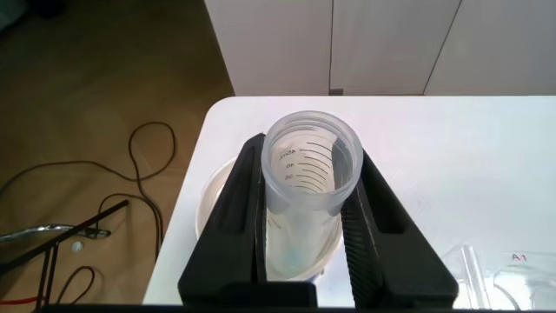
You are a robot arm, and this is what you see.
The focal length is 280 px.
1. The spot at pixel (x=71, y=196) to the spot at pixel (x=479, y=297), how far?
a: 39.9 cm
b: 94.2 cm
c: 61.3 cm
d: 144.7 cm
d
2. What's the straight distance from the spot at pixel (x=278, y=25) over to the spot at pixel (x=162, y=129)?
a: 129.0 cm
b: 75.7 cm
b
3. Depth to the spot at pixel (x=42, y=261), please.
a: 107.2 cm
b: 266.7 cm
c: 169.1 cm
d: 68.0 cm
a
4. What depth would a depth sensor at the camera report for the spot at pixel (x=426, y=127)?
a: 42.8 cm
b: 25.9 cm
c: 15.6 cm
b
